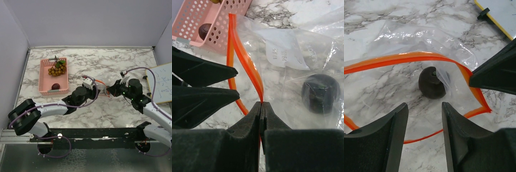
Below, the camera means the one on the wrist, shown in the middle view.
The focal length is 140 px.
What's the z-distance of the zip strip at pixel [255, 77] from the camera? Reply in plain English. Estimated at 13.8 centimetres.
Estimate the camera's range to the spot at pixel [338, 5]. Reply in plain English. The camera is 27.7 centimetres from the spot at pixel [338, 5].
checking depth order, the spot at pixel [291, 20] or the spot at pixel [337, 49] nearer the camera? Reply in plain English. The spot at pixel [337, 49].
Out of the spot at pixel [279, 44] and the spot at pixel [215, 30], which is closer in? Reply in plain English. The spot at pixel [279, 44] is nearer the lens.
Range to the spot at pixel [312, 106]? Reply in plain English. Depth: 22.0 centimetres.
